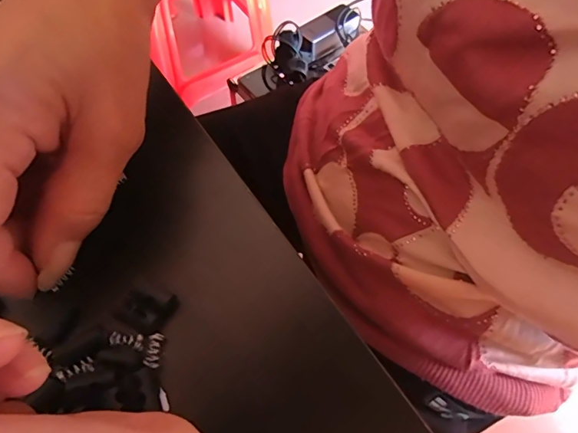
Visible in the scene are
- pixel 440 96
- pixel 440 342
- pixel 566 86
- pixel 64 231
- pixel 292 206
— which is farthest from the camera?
pixel 292 206

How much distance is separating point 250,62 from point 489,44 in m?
1.004

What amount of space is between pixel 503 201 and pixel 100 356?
20.5cm

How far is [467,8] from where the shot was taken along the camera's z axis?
0.659ft

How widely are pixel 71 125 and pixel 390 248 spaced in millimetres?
214

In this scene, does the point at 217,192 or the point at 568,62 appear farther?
the point at 217,192

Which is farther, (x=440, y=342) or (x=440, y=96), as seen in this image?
(x=440, y=342)

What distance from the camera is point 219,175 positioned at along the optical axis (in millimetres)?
253

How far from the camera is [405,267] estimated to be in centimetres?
28.8

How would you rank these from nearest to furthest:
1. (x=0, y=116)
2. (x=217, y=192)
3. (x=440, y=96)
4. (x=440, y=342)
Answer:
(x=0, y=116), (x=440, y=96), (x=217, y=192), (x=440, y=342)

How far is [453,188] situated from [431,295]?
0.234 ft

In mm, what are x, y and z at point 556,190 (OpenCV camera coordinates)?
(120, -12, 196)

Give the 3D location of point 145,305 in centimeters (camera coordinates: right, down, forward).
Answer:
(-5.8, 3.6, 17.3)

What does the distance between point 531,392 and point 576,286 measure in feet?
0.440

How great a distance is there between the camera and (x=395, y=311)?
30.0cm

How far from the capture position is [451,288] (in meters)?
0.278

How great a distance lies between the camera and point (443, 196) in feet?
0.870

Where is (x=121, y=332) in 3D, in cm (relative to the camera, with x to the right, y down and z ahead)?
(-6.7, 4.7, 17.3)

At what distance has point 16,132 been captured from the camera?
0.125 m

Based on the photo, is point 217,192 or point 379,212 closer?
point 217,192

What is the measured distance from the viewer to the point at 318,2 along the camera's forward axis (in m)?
1.492

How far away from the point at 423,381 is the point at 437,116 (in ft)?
0.592

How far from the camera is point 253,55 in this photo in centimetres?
111.4
